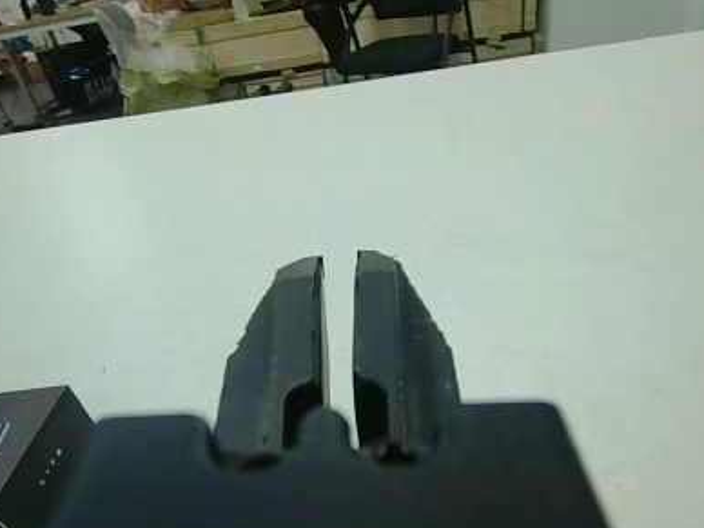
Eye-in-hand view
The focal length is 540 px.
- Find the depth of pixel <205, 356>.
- In camera coordinates, pixel <205, 356> has a depth of 9.6 inches.
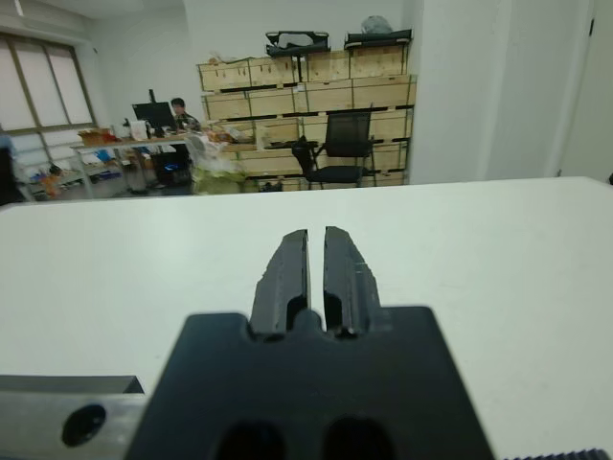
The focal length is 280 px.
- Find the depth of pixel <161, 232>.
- In camera coordinates, pixel <161, 232> has a depth of 18.0 inches.
